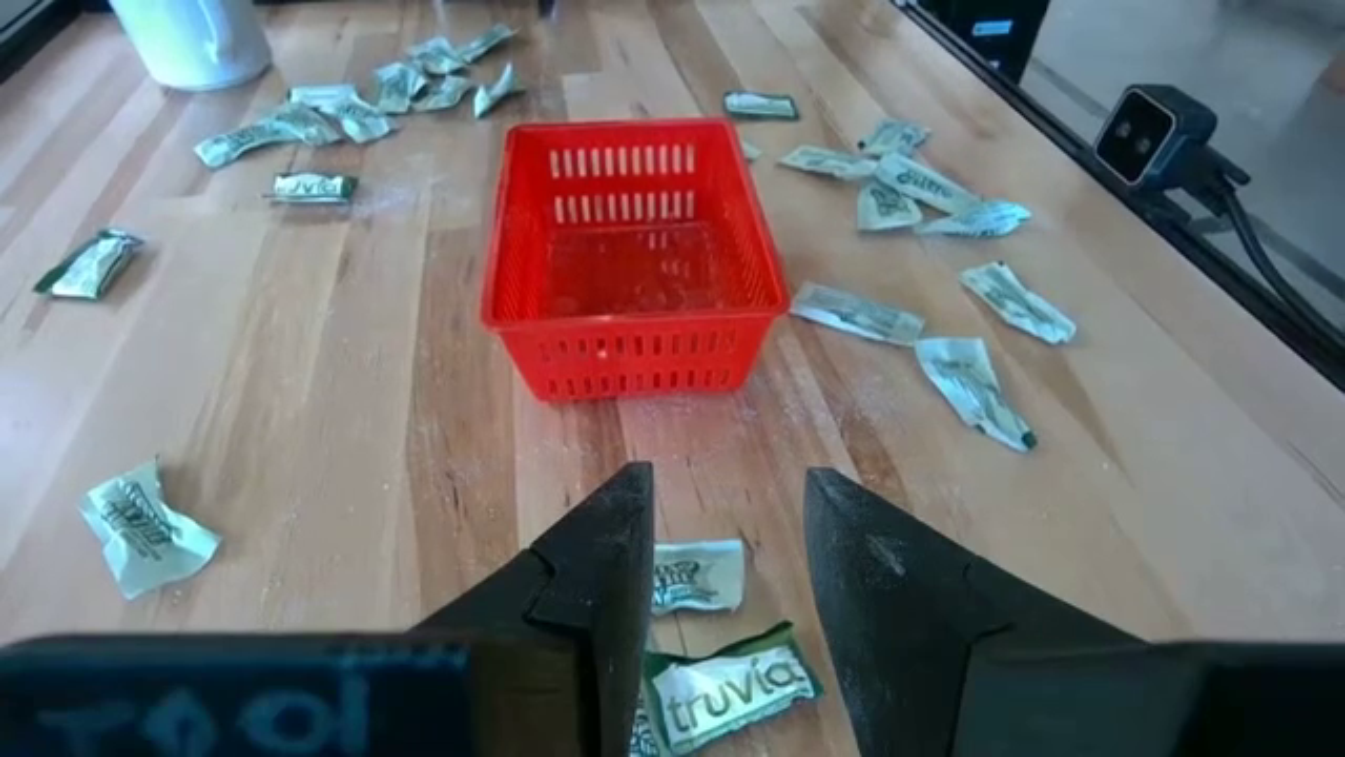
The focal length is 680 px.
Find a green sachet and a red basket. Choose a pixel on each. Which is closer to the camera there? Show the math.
Green sachet: pixel (91, 266), depth: about 34.6 cm
Red basket: pixel (656, 333), depth: about 25.4 cm
Comparison: 25.4 < 34.6
Closer: red basket
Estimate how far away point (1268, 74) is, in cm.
153.9
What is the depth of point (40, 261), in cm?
35.7
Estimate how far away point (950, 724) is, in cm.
6.2
